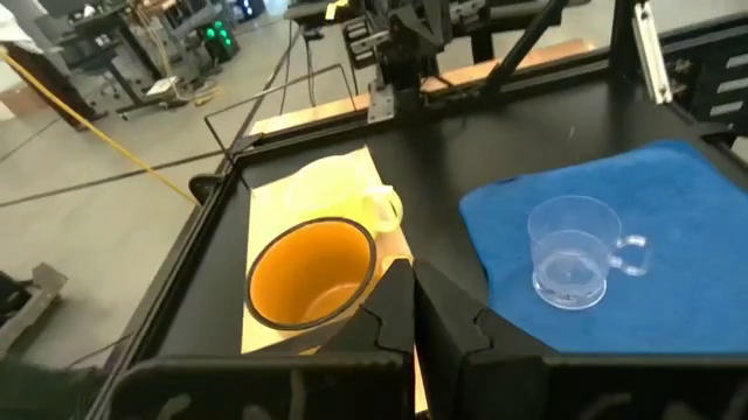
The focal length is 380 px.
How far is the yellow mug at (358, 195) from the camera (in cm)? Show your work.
Real size ≈ 12.2 cm
Endpoints: (291, 182), (401, 204)
Size in the image = √((401 − 291)² + (204 − 182)²) = 112 px
Distance = focal length × real size / size in the image = 380 × 12.2 / 112 = 41.4 cm
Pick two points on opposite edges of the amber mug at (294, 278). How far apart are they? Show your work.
Real size ≈ 10.7 cm
Endpoints: (246, 295), (375, 252)
Size in the image = √((375 − 246)² + (295 − 252)²) = 136 px
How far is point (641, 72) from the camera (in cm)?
57.0
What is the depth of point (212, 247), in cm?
58.6
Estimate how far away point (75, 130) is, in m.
4.047
